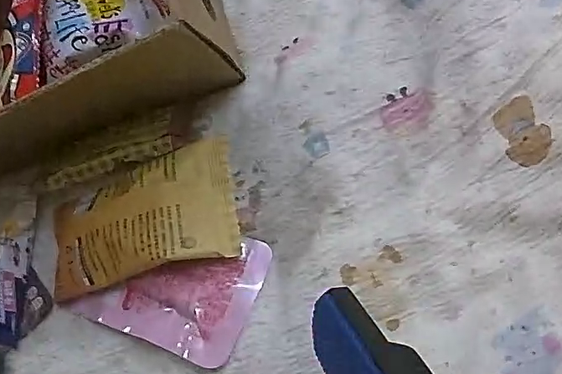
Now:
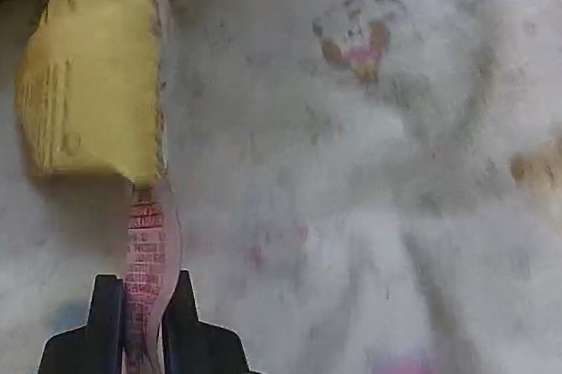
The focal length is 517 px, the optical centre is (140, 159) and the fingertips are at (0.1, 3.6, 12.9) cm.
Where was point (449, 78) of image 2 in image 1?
[297, 218]
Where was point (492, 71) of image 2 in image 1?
[327, 212]
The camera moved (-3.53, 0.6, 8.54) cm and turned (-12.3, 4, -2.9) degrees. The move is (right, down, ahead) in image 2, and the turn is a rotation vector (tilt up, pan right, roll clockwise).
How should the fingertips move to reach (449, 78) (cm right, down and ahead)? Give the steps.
Same point in image 1: (297, 218)
Lens distortion: too large to triangulate
Estimated depth ≈ 12.2 cm
Right of the camera ≈ 8.4 cm
Down from the camera ≈ -2.2 cm
From the fingertips = (right, down, depth) - fingertips = (8.4, -2.2, 12.2) - (0.1, 3.6, 12.9) = (8.3, -5.8, -0.7) cm
Would closing now pinch that exact spot? no
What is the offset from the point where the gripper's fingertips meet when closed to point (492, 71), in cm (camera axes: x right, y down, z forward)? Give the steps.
Same point in image 1: (327, 212)
Lens distortion: too large to triangulate
Estimated depth ≈ 11.5 cm
Right of the camera ≈ 9.5 cm
Down from the camera ≈ -2.4 cm
From the fingertips = (right, down, depth) - fingertips = (9.5, -2.4, 11.5) - (0.1, 3.6, 12.9) = (9.4, -6.0, -1.4) cm
Would closing now pinch that exact spot? no
